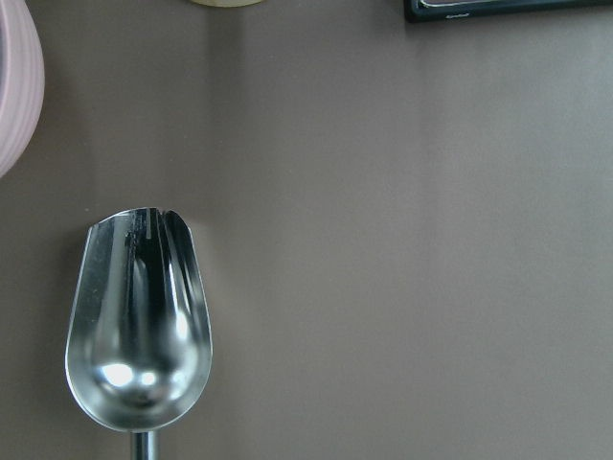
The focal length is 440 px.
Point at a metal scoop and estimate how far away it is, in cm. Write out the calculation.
Pixel: (139, 352)
Edge pixels: (127, 431), (160, 212)
Size in pixels = sqrt((160 - 127)^2 + (431 - 212)^2) = 221 px
Physical size: about 14.5 cm
Distance = focal length * physical size / size in pixels = 440 * 14.5 / 221 = 28.9 cm
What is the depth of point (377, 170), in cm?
32.2
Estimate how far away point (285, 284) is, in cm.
32.9
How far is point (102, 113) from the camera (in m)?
0.313
